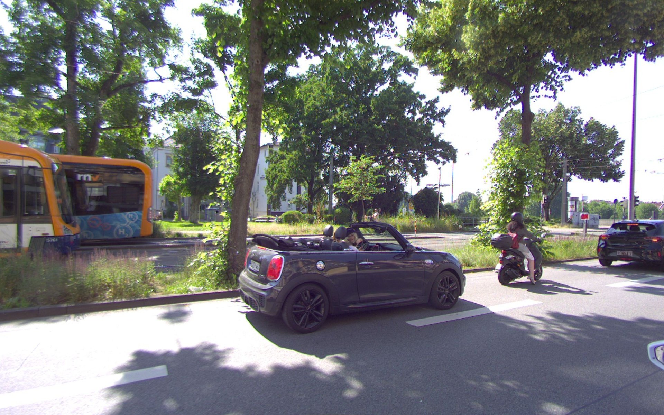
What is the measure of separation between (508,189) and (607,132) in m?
35.1

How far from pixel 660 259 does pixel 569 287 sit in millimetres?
5166

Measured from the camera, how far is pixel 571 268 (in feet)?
31.5

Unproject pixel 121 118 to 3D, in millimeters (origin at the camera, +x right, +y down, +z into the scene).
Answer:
(-12490, -5148, 19992)

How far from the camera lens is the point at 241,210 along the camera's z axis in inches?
279

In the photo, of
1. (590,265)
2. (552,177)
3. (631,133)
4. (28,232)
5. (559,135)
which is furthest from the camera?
(552,177)

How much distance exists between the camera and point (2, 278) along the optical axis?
17.7 feet

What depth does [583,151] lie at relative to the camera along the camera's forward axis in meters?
37.2

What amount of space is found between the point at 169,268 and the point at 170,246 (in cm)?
458

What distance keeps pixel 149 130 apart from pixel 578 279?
76.3 ft

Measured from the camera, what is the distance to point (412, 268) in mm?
5143

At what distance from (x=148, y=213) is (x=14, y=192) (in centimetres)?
486

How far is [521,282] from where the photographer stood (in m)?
7.58

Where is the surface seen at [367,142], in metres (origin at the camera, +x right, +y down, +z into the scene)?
(3.58, -7.01, 36.85)

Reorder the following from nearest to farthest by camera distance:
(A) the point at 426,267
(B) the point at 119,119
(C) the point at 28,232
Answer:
(A) the point at 426,267 < (C) the point at 28,232 < (B) the point at 119,119

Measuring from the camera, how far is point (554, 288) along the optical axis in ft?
22.9

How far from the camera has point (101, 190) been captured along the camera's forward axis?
509 inches

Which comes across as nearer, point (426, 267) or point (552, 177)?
point (426, 267)

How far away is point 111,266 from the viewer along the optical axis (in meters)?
5.94

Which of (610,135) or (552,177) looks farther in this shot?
(552,177)

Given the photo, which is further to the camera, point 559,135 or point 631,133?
point 559,135

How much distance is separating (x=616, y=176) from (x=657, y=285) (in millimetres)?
39220

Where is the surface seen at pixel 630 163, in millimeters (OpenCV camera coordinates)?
(13863, -2118, 15931)
